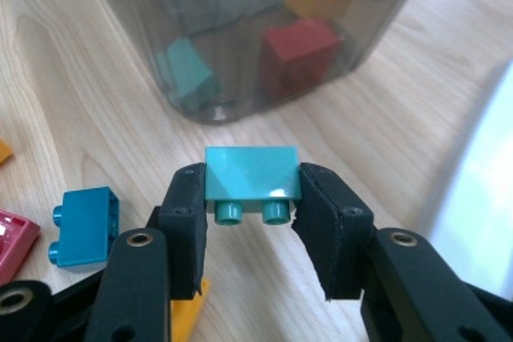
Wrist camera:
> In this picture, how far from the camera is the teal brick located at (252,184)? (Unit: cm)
Close to 9.5 centimetres.
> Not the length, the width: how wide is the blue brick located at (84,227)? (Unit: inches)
0.9 inches
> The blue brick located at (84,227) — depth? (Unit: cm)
Maybe 12.4 centimetres.
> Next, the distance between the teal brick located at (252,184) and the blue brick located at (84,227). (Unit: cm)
7.3 centimetres
